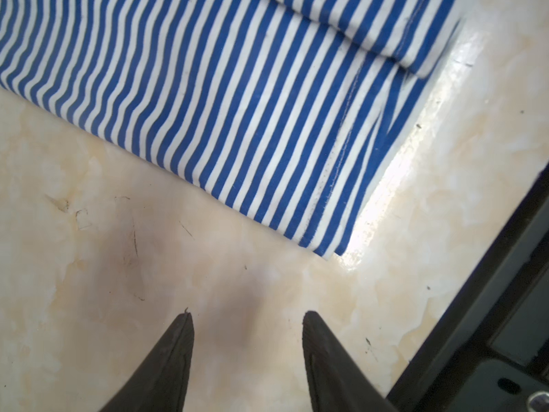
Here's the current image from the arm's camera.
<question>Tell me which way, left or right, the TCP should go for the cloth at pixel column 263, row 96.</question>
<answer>For alignment with the cloth at pixel column 263, row 96, the direction of travel is right.</answer>
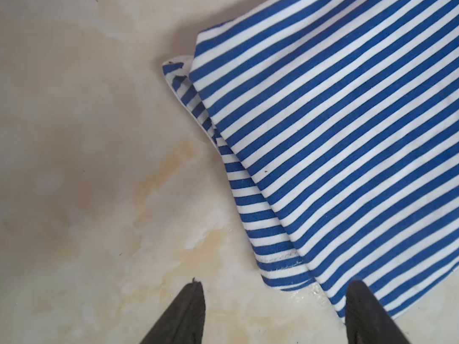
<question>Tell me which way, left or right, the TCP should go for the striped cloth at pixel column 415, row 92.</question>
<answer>For alignment with the striped cloth at pixel column 415, row 92, the direction of travel is right.</answer>
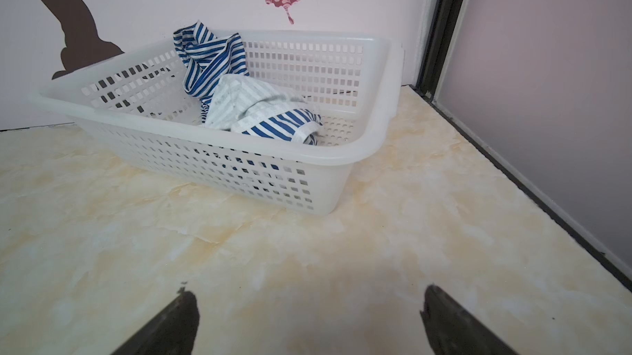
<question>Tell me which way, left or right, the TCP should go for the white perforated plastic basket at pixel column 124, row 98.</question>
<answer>For alignment with the white perforated plastic basket at pixel column 124, row 98, the direction of travel is left.</answer>
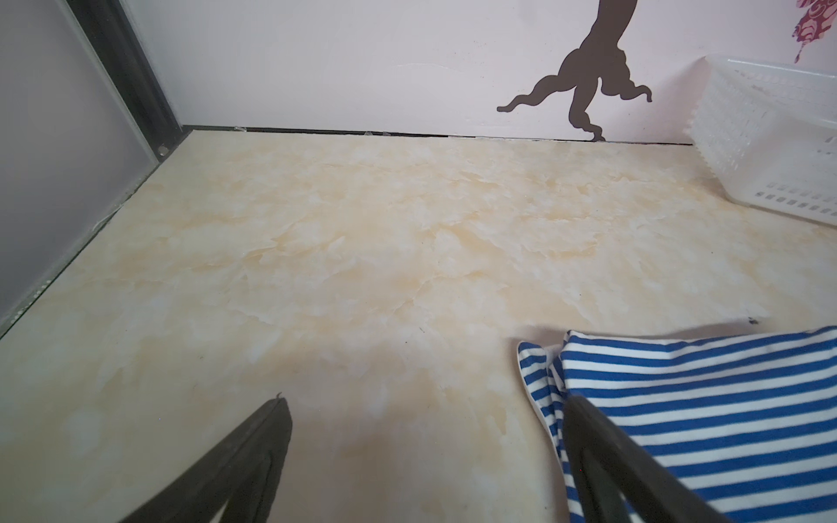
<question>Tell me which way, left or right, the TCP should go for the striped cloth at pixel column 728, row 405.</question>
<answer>For alignment with the striped cloth at pixel column 728, row 405, the direction of travel is right.</answer>
